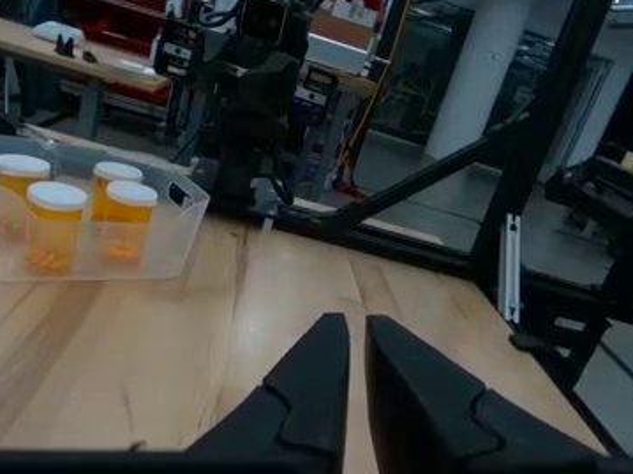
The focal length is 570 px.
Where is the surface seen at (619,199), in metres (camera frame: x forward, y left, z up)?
(0.717, -0.380, 0.046)

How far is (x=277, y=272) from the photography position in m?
0.631

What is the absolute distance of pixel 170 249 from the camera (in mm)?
524

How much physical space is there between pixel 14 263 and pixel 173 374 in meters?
0.166

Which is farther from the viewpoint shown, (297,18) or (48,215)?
(297,18)

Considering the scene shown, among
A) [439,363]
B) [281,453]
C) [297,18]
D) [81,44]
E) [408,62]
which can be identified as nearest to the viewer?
[281,453]

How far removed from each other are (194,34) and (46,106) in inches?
126.48

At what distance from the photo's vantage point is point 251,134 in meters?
0.728

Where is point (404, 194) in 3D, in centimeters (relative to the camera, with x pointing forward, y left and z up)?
(78.0, -12.0, 5.7)

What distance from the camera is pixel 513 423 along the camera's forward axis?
6.5cm

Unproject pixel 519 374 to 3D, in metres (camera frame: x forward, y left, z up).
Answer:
(0.565, -0.201, -0.137)

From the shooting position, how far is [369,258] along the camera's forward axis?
0.761 metres

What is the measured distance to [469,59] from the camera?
4761 mm

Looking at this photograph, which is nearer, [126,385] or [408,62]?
[126,385]

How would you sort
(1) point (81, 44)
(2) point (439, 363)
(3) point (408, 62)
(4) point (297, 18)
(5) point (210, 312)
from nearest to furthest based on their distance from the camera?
1. (2) point (439, 363)
2. (5) point (210, 312)
3. (4) point (297, 18)
4. (1) point (81, 44)
5. (3) point (408, 62)

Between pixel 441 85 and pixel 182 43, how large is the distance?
15.085ft

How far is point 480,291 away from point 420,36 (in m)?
4.380

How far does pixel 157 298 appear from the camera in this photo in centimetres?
49.5

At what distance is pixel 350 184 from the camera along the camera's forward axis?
12.837 feet

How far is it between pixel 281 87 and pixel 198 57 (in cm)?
9.4

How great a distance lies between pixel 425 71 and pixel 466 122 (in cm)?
54.8

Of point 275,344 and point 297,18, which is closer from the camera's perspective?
point 275,344

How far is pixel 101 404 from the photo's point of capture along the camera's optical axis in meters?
0.348
